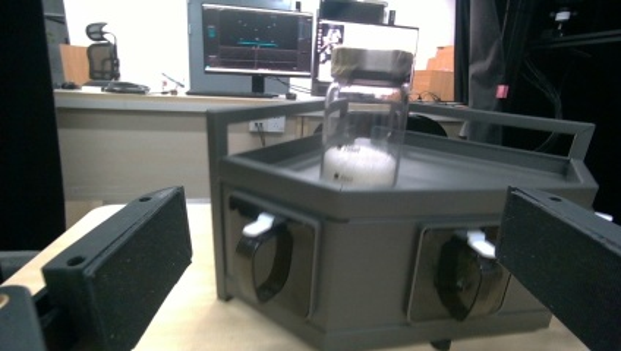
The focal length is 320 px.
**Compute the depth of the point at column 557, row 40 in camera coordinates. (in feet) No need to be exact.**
4 feet

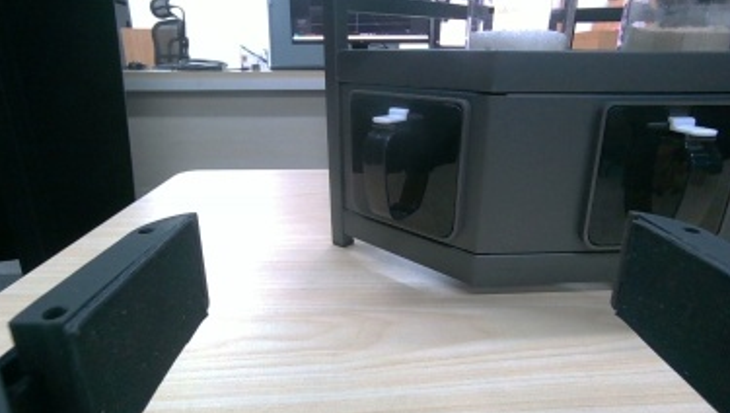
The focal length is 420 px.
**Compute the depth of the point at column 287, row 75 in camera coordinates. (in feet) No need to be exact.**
5 feet

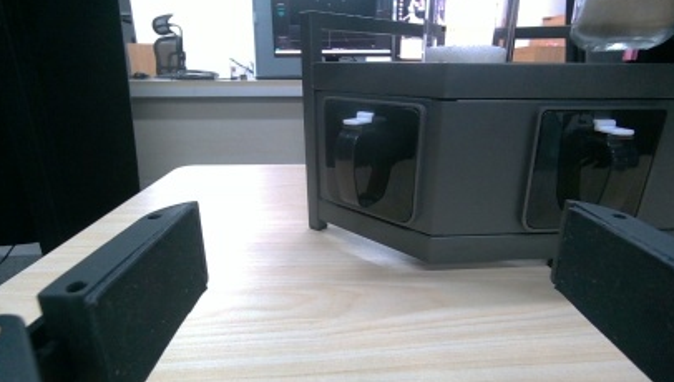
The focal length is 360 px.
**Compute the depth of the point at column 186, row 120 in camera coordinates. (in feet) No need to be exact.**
5 feet

